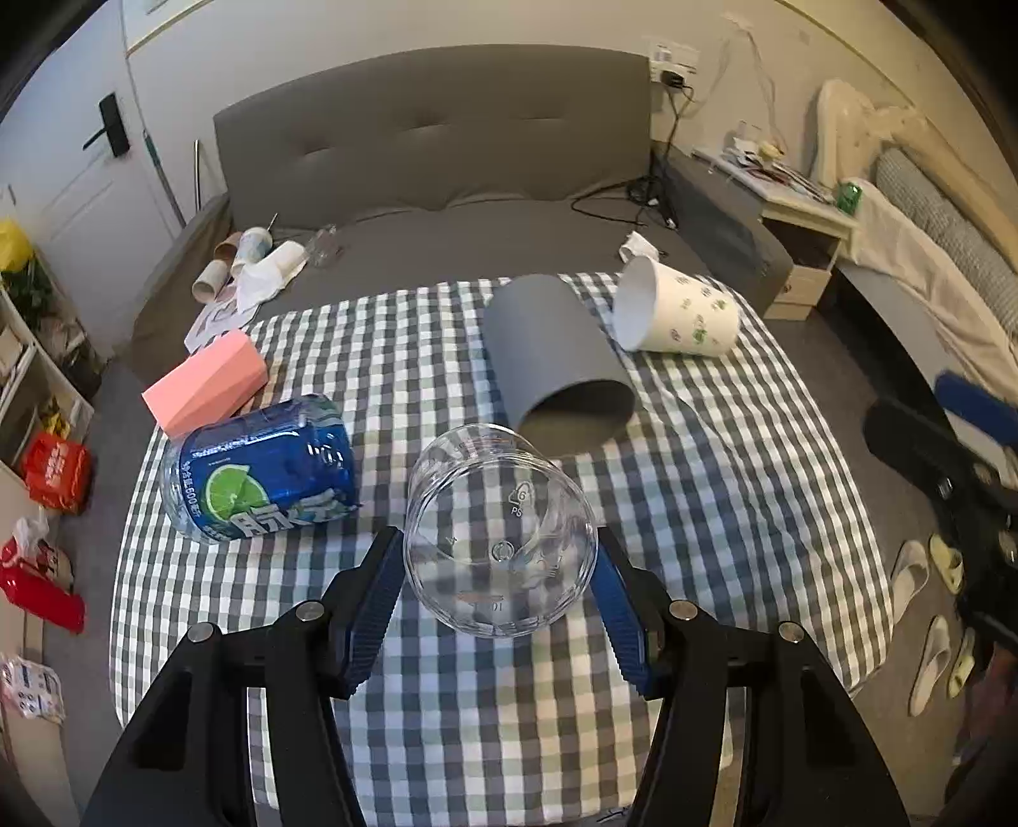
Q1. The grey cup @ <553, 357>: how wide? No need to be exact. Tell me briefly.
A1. Approximately 68 millimetres.

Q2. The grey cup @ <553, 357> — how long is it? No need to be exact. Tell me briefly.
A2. 116 millimetres or so.

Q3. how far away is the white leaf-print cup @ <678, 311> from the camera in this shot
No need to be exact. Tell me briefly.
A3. Estimated at 230 millimetres.

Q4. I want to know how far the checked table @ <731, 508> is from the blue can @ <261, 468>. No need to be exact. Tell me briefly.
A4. 260 millimetres or so.

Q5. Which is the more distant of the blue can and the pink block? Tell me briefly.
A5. The pink block, by depth.

